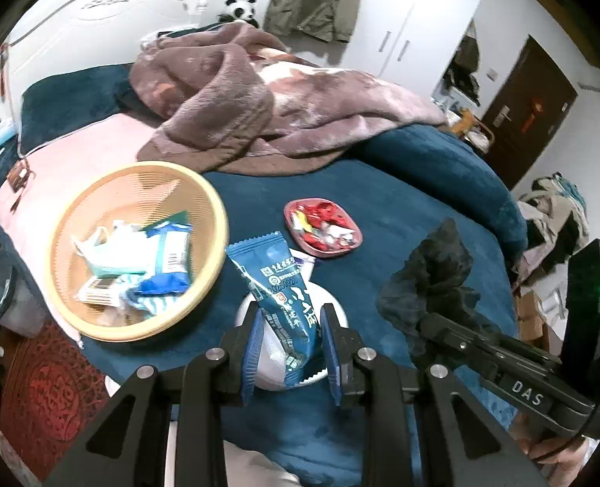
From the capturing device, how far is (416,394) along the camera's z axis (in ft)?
0.20

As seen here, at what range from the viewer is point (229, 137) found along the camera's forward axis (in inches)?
18.84

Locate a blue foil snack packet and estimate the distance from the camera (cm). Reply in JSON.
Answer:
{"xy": [276, 297], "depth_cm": 11.0}

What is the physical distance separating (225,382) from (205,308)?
0.915ft

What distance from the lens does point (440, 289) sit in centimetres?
14.1

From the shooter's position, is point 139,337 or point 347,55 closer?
point 139,337

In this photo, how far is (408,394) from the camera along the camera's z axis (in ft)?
0.20

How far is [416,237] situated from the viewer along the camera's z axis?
56.0cm

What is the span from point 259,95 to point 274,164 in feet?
0.56

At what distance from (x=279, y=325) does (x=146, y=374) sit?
2.52 inches

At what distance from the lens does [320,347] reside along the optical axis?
109 millimetres

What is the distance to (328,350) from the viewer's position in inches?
3.37

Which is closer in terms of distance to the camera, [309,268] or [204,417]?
[204,417]

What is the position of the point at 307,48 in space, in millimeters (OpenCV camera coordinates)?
(61, -1424, 1316)

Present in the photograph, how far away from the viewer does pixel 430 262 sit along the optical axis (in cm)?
14.5

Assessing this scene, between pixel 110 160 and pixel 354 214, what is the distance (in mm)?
628

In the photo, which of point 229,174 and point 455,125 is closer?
point 229,174

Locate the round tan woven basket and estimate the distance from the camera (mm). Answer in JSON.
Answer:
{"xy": [214, 208], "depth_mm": 301}

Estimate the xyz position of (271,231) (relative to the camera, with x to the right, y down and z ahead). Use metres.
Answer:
(-0.053, -0.023, 0.440)
